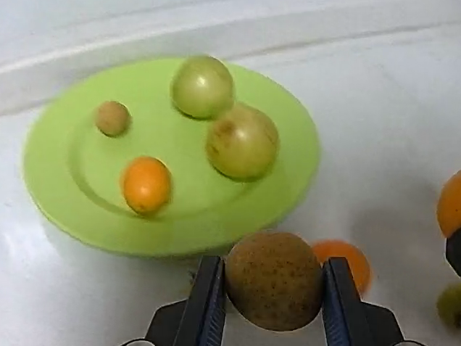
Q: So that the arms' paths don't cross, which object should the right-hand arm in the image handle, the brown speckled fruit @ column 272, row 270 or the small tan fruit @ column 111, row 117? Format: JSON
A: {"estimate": "the brown speckled fruit"}
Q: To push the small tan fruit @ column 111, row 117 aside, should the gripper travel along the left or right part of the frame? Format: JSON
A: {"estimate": "left"}
